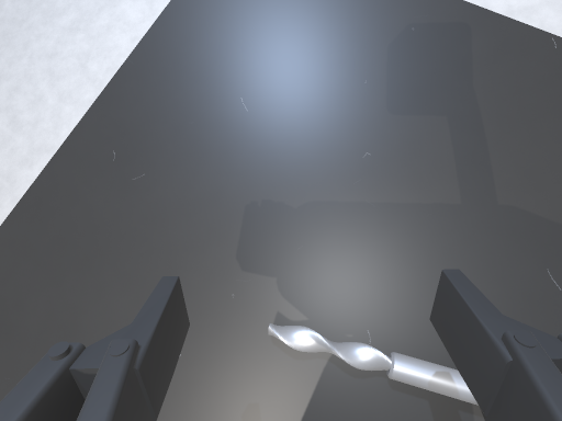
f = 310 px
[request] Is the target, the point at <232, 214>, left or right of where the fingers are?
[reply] left
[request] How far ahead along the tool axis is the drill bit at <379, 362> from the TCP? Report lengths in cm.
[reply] 1.8
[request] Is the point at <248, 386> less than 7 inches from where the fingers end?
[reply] yes
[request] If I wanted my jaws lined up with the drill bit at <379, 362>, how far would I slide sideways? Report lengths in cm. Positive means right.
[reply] +3.8
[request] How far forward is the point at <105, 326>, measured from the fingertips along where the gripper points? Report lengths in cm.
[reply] 5.3
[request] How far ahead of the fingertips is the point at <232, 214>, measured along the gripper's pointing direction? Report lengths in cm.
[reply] 8.5
